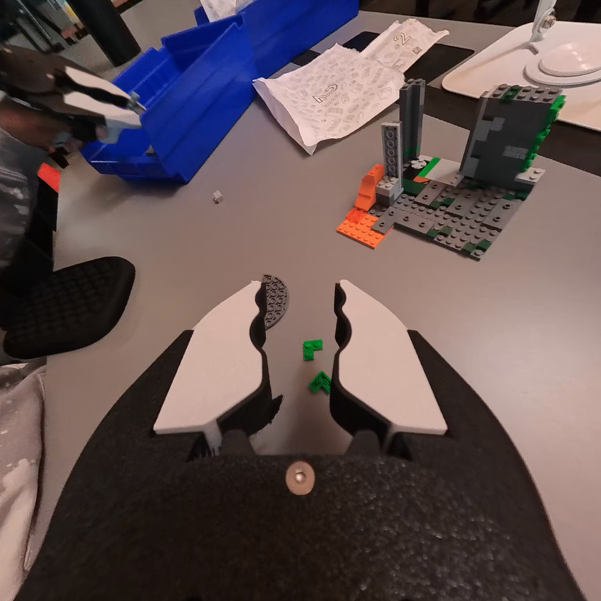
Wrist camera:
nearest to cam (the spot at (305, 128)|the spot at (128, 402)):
the spot at (128, 402)
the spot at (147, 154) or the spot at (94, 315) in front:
the spot at (94, 315)
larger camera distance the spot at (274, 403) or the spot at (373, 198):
the spot at (373, 198)
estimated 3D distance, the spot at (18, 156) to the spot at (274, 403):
0.48 metres
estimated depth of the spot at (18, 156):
0.34 metres
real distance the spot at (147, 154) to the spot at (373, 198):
0.44 metres
